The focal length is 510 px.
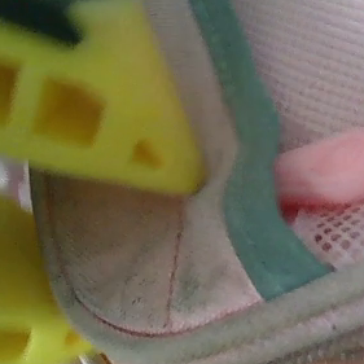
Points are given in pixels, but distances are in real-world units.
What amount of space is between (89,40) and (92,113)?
12 mm

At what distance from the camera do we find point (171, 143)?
90 mm

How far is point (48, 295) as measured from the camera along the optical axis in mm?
103

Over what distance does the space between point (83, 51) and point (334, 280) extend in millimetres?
49

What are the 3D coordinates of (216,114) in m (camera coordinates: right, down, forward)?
(0.007, -0.013, 0.101)

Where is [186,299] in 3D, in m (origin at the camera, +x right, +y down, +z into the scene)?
(0.001, 0.019, 0.082)

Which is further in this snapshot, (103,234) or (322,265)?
(103,234)

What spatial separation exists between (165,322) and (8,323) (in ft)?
0.109

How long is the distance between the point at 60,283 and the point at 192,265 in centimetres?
3.1

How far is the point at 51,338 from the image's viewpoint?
0.336ft

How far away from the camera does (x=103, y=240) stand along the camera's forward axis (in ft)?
0.337

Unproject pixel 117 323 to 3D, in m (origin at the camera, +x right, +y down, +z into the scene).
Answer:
(-0.011, 0.024, 0.088)

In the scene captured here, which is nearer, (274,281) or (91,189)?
(274,281)

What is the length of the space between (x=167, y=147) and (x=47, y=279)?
39mm

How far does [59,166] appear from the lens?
0.085m

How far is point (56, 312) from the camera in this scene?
0.101 meters

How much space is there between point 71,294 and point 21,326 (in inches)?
0.44

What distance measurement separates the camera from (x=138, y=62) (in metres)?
0.084

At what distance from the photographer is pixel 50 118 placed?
82mm

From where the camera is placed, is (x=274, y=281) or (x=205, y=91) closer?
(x=274, y=281)

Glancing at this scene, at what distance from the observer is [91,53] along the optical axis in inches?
3.11
